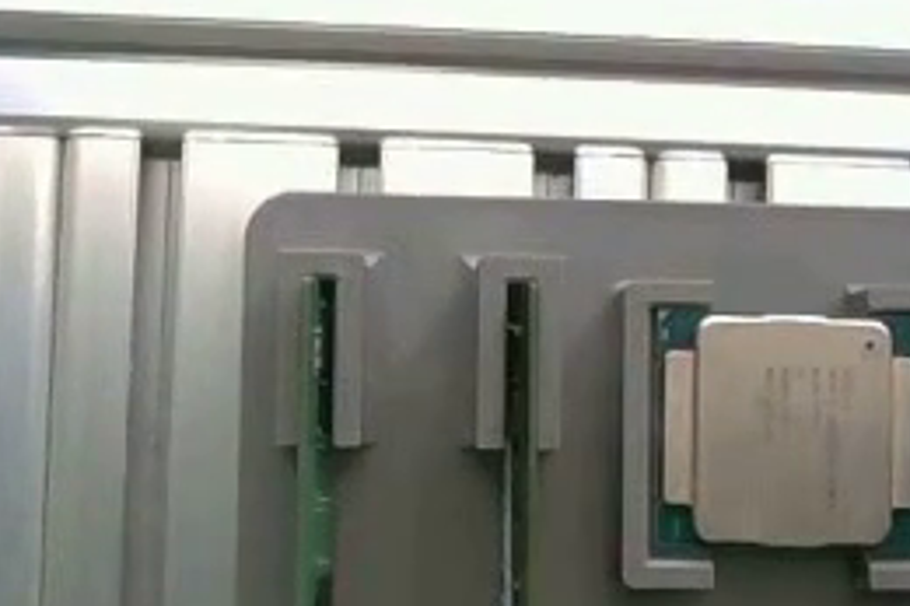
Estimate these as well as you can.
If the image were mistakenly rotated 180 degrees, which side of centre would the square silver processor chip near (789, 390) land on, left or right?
Left

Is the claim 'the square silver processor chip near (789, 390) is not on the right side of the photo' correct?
No

